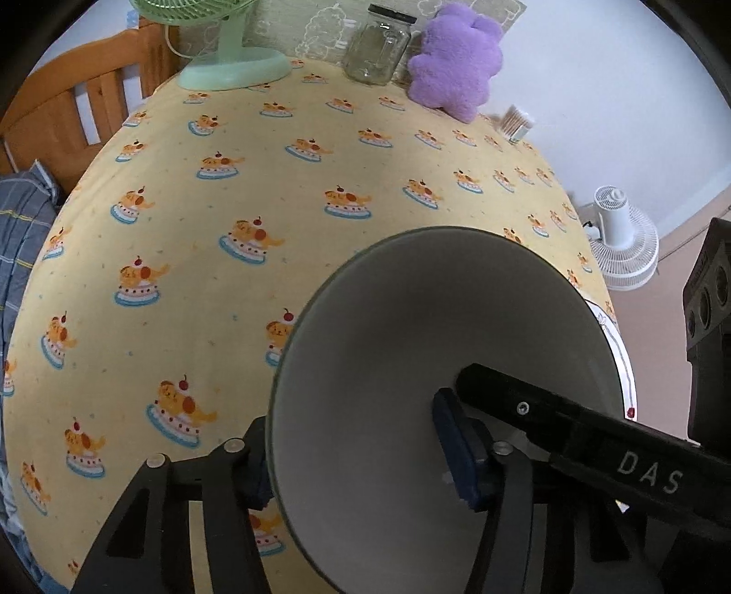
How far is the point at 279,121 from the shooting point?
22.6 cm

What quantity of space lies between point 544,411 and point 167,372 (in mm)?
178

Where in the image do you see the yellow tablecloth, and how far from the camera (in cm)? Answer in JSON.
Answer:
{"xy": [229, 206], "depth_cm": 17.5}

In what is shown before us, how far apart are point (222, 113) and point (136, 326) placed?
24.0 cm

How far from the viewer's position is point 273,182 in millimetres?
195

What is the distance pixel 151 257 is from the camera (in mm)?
144

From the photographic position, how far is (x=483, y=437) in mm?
80

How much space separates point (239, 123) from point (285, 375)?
0.281 metres

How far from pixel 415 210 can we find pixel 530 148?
462mm

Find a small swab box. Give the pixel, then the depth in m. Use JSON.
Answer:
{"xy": [516, 124], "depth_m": 0.366}

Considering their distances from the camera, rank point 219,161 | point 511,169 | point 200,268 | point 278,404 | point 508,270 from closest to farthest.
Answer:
point 278,404, point 508,270, point 200,268, point 219,161, point 511,169

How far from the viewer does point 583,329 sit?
0.093m

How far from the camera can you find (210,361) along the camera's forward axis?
138mm

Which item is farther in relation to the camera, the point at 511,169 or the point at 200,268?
the point at 511,169

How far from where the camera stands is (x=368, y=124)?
267 millimetres

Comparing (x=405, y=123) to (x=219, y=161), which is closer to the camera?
(x=219, y=161)

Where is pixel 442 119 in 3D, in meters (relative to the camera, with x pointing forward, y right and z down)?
(0.337, 0.113, -0.302)

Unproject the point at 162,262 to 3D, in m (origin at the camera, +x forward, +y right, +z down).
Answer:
(0.146, -0.135, -0.037)

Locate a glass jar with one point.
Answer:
[379,46]

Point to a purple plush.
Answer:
[457,64]

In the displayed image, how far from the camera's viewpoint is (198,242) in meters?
0.159
